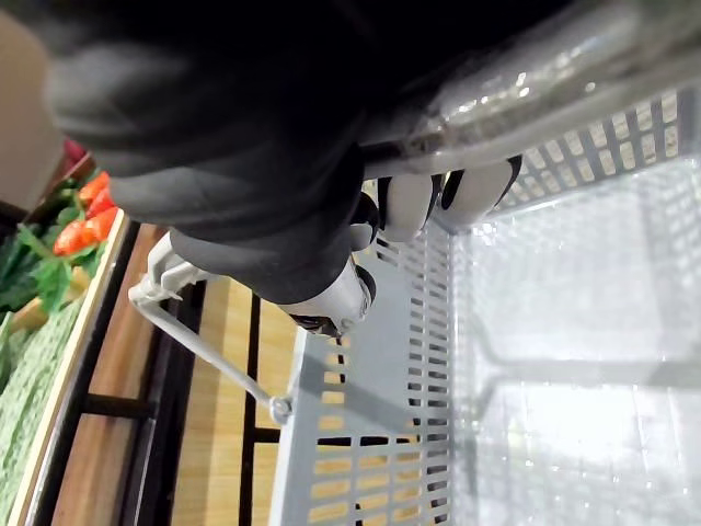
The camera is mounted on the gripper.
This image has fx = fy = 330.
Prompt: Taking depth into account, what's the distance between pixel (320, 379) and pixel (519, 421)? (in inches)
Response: 7.2 in.

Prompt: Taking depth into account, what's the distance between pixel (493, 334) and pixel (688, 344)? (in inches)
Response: 5.2 in.

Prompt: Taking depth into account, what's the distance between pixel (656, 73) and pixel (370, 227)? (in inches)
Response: 2.8 in.

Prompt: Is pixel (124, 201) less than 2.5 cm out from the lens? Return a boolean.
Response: False

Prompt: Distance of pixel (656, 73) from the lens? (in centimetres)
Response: 4.5 cm.

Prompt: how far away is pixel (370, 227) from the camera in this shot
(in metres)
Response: 0.106 m.

